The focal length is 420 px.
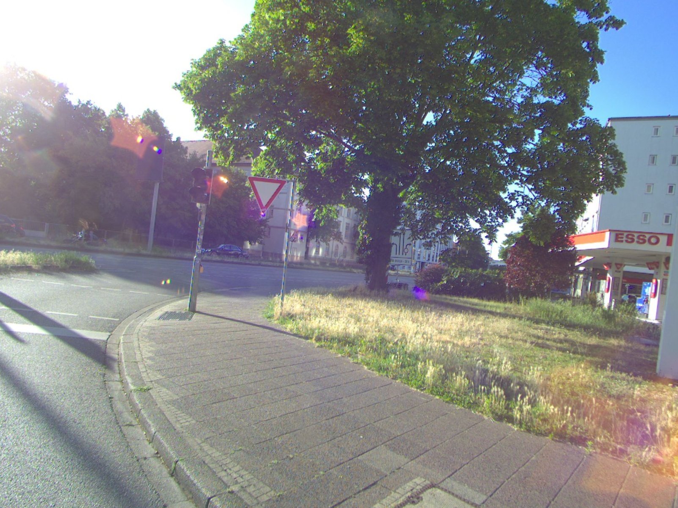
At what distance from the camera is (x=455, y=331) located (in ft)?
28.7

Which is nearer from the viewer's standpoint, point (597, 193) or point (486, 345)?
point (486, 345)

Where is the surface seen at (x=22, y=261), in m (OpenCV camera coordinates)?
(-9.86, 0.24, 13.05)

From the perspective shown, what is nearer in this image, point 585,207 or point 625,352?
point 625,352

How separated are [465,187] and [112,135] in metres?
49.6

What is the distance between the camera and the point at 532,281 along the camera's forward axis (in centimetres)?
1647

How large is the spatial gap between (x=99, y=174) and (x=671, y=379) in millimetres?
46474

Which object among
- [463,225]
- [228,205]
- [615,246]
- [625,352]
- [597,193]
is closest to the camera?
[625,352]

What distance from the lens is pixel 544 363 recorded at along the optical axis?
6449 millimetres

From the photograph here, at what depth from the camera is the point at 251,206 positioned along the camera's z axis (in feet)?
176

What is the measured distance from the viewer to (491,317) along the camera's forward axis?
41.9 feet

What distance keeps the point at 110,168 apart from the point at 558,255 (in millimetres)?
38141

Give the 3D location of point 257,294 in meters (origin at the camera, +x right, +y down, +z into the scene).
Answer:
(-2.75, 1.31, 14.01)

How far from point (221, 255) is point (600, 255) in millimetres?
26805

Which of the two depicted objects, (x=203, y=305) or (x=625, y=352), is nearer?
(x=625, y=352)

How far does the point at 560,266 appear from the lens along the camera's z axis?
52.6 ft

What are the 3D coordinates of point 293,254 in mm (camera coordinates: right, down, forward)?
(-6911, 36, 63805)

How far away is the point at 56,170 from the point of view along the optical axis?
41298mm

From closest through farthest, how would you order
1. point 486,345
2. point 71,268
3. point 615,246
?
point 486,345
point 71,268
point 615,246

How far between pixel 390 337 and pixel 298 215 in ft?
192

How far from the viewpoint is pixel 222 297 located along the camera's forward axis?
12573 millimetres

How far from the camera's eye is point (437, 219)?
37.7 ft

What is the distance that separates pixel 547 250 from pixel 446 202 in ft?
29.2
